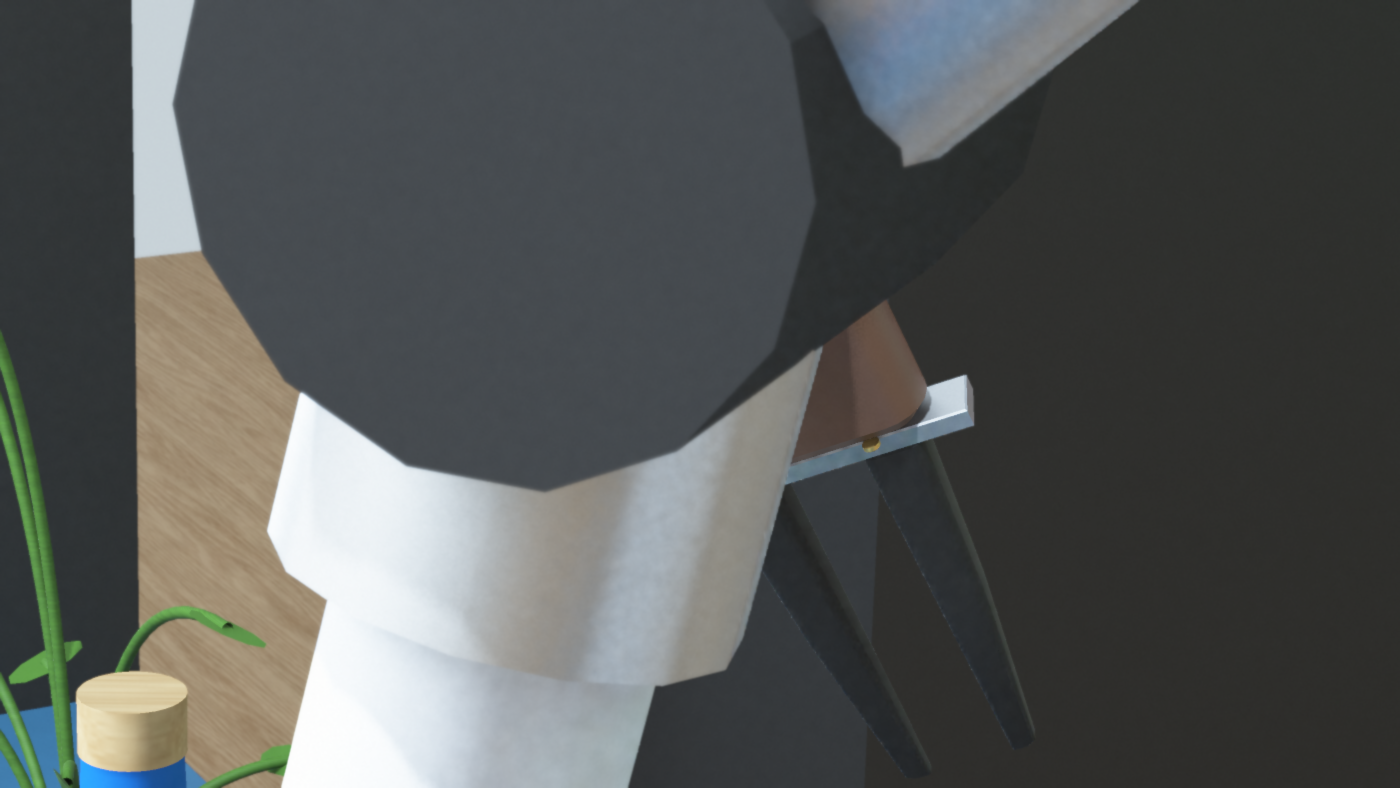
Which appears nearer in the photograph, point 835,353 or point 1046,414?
point 835,353

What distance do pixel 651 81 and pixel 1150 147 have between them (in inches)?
57.51

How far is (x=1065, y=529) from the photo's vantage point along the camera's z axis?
1.933 meters

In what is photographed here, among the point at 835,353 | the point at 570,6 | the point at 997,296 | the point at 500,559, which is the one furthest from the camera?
the point at 997,296

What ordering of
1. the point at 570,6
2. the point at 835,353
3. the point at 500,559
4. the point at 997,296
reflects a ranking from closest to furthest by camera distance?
the point at 570,6 → the point at 500,559 → the point at 835,353 → the point at 997,296

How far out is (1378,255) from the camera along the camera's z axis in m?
1.980

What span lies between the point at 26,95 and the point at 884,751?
0.520m

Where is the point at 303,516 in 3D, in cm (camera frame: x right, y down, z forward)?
(-5.0, 1.5, 49.9)

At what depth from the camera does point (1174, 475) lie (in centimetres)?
195.7

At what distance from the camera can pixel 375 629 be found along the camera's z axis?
0.503 meters

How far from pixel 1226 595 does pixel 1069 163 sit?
26.1 cm

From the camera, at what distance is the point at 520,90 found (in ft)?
1.497

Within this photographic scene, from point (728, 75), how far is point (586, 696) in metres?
0.096

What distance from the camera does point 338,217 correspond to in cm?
47.0

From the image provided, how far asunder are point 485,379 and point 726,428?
0.113ft

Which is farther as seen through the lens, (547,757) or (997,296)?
(997,296)

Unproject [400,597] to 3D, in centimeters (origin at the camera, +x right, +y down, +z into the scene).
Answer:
(-3.7, 2.5, 48.9)

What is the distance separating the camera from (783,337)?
454 mm

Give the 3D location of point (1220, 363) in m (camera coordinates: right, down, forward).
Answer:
(0.256, -0.015, 1.951)

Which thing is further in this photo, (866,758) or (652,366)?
(866,758)

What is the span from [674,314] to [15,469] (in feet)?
2.860

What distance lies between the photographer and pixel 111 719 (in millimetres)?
1070

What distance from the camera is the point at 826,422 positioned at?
104.5 cm
